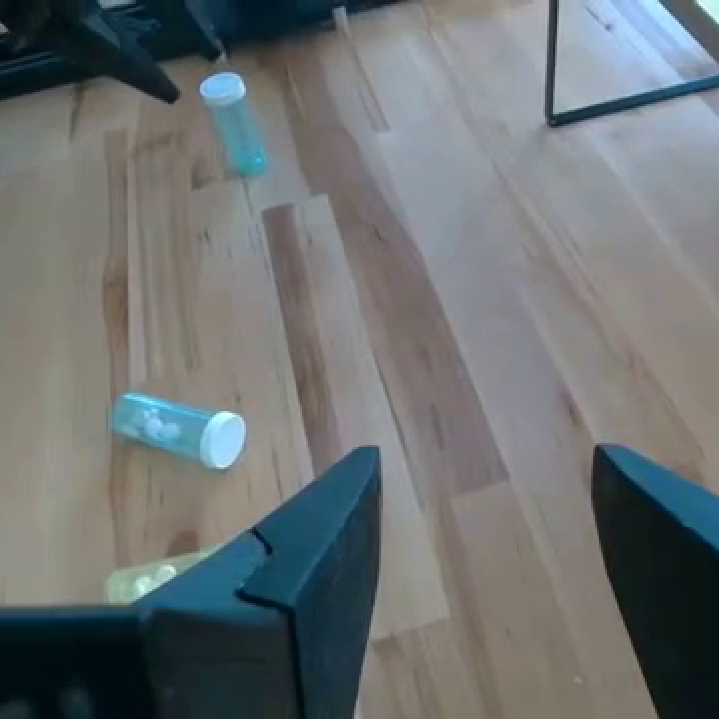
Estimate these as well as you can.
[request] would 10 cm of forward travel leave the gripper short of the bottle seen at (220, 88)
[reply] Yep.
[request] Is the gripper currently to the right of the bottle seen at (220, 88), so that it must move left?
[reply] Yep.
[request] Estimate how far the cap seen at (226, 428) sits to the left or right of the gripper tips. Roughly is fine. Reply in plain English.
[reply] Looks like 11 cm to the left.
[request] What distance along the pointing axis separates the jaws from the cap seen at (226, 428)? Roughly is fine. Reply in plain English.
[reply] 18 cm from the fingertips.
